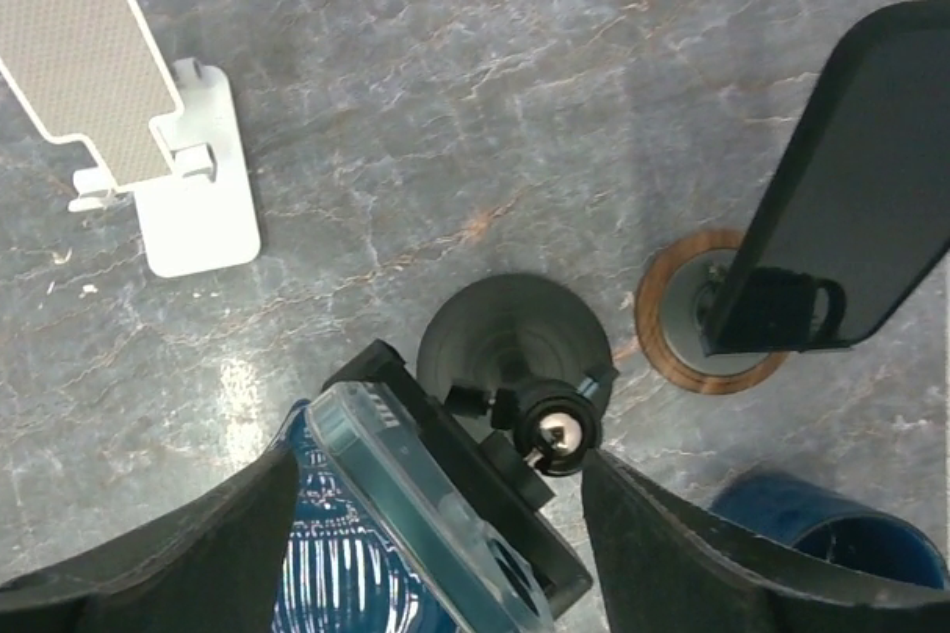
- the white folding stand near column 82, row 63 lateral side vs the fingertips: Left.
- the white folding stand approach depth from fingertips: 0.177 m.
